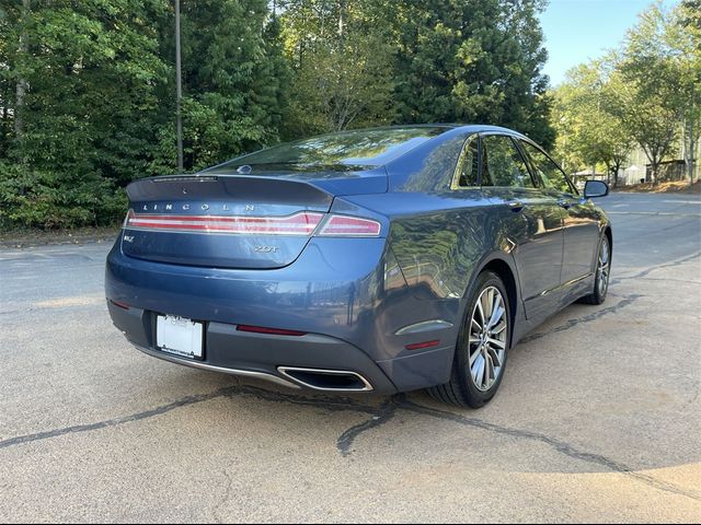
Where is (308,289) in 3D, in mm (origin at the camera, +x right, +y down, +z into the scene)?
(-180, 114, 2525)

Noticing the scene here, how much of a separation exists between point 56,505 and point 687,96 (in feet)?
137

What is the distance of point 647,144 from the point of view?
44.0m

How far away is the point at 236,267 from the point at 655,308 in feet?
15.2

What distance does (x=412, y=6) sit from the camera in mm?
29328

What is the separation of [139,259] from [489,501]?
204cm

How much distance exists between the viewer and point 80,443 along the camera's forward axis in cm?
280

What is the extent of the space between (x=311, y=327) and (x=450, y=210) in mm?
1002

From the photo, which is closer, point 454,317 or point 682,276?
point 454,317

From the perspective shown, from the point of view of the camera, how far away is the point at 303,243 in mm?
2584

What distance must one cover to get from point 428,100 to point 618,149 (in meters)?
28.7

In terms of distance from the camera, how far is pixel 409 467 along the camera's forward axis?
2.60 meters

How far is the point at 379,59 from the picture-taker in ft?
70.8

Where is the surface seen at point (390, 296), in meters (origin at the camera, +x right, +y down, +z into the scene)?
(0.17, 0.15, 2.58)

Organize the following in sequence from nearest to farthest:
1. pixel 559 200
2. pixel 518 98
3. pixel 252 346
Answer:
pixel 252 346 < pixel 559 200 < pixel 518 98

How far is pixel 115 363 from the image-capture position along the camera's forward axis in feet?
13.0

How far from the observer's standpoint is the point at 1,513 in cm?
223

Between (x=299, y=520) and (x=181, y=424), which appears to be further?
(x=181, y=424)

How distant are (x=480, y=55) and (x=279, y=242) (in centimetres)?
2642

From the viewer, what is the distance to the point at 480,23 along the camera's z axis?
90.6 feet

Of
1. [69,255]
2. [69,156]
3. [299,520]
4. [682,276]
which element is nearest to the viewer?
[299,520]

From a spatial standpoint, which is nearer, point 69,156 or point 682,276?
point 682,276

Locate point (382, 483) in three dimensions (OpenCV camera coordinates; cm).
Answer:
(13, 92, 246)
